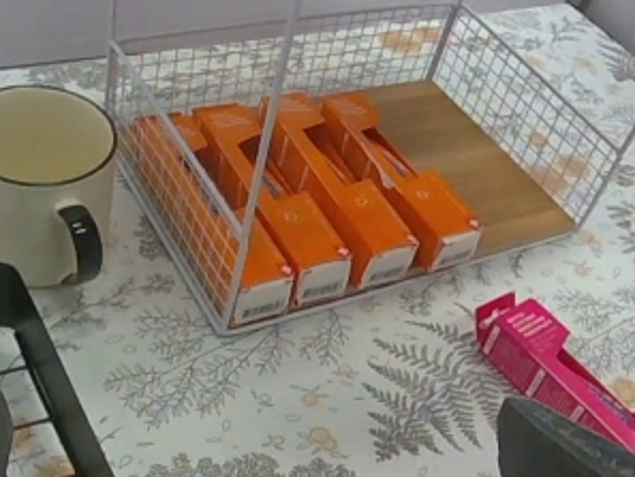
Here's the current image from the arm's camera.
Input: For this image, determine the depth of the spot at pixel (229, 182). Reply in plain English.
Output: The spot at pixel (229, 182) sits about 0.54 metres away.
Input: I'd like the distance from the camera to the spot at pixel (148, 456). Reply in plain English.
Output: 0.43 metres, roughly.
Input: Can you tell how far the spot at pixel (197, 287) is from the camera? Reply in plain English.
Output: Maybe 0.51 metres.
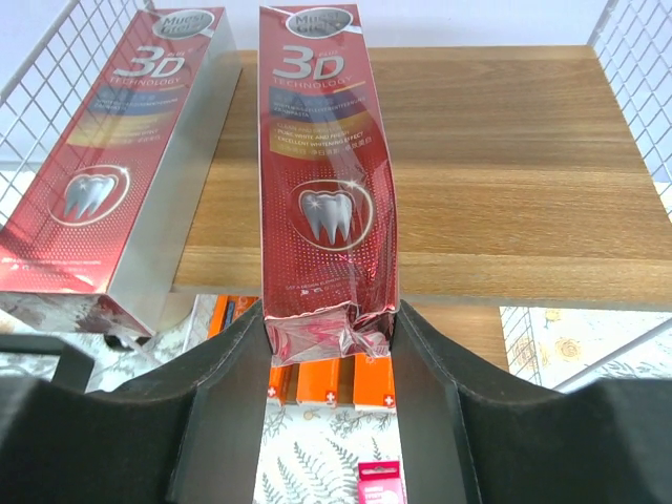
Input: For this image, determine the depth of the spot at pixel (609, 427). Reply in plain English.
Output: The spot at pixel (609, 427) sits about 0.03 metres away.
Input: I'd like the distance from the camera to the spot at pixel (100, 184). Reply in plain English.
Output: 0.18 metres, roughly.
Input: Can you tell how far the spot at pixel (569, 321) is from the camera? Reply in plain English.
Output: Maybe 0.43 metres.
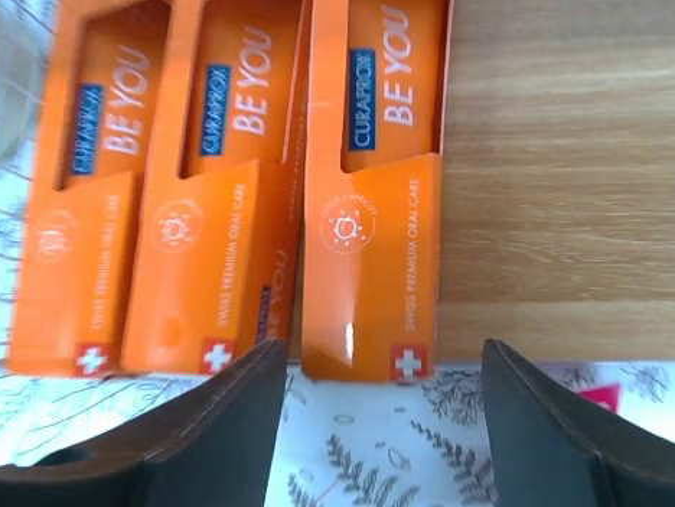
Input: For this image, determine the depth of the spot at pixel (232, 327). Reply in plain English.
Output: The spot at pixel (232, 327) sits about 0.16 metres away.
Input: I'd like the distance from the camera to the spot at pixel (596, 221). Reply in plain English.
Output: 0.17 metres, roughly.
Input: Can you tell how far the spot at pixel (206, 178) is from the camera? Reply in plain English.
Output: Maybe 0.17 metres.
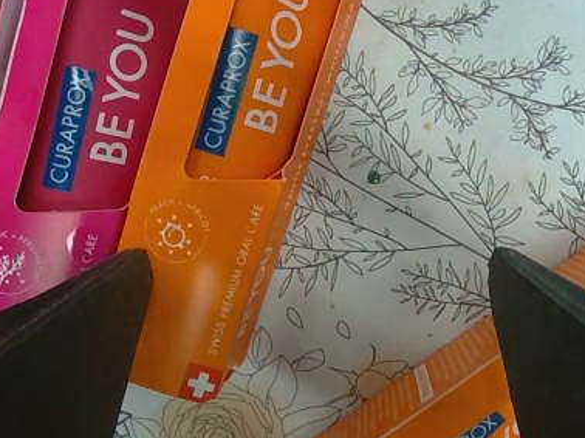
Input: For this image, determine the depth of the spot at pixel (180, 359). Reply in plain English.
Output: The spot at pixel (180, 359) sits about 0.16 metres away.
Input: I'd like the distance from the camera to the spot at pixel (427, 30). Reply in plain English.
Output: 0.17 metres, roughly.
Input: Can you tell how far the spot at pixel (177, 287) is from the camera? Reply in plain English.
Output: Maybe 0.15 metres.
